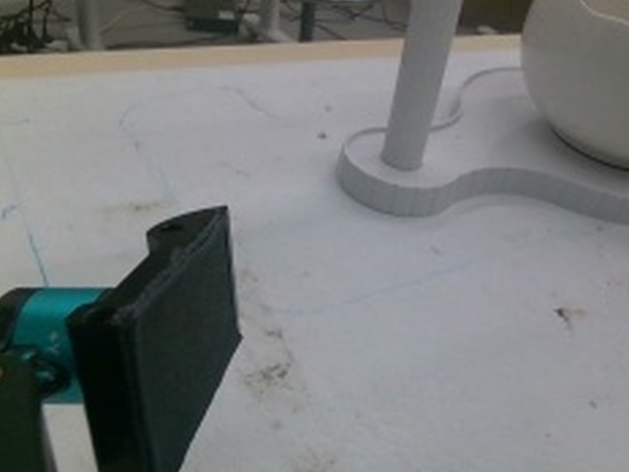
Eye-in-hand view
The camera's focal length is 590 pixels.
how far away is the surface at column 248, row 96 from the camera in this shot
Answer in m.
0.346
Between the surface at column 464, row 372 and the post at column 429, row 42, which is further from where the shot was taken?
post at column 429, row 42
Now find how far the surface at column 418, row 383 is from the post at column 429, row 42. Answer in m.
0.139
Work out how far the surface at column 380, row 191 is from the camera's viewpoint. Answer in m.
0.266
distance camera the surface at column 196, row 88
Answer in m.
0.345
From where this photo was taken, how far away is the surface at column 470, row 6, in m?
2.487
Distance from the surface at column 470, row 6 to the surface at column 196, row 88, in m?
2.443
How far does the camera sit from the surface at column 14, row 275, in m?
0.215
